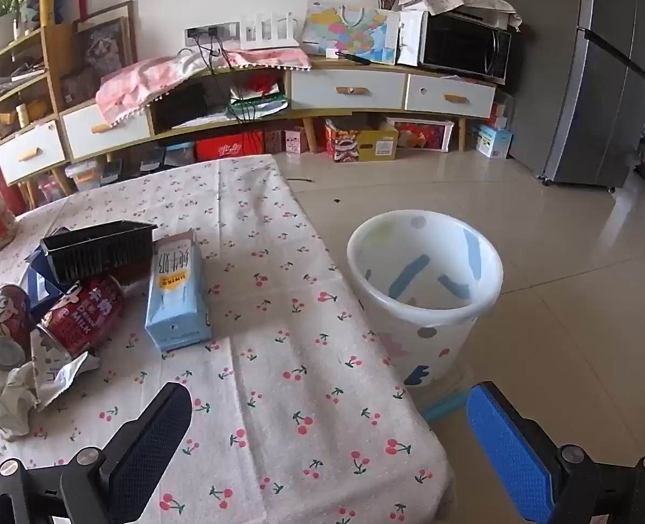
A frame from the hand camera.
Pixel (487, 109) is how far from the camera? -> 135.2 cm
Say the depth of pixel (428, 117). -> 139.8 cm
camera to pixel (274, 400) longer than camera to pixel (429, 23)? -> no
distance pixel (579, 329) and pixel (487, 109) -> 115.2 cm
